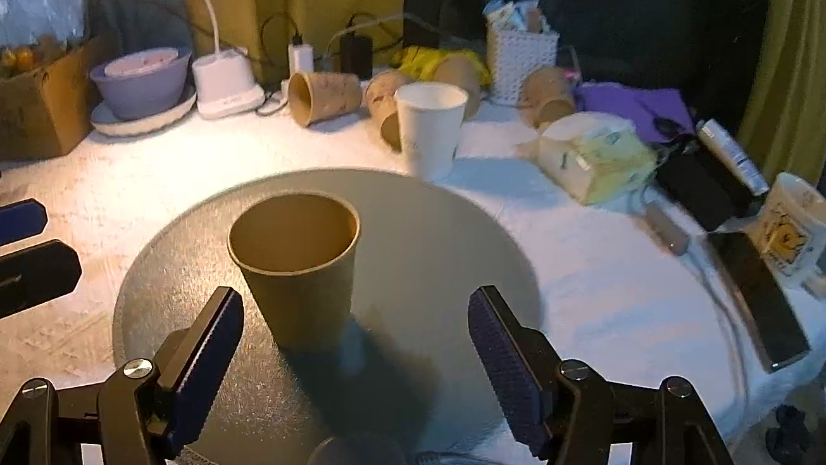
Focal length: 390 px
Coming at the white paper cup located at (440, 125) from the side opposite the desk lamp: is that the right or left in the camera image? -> Right.
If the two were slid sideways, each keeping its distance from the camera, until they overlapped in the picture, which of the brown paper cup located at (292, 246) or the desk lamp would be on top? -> The brown paper cup.
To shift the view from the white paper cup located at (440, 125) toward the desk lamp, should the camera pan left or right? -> Left.
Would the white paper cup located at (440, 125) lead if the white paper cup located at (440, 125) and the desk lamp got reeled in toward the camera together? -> Yes.
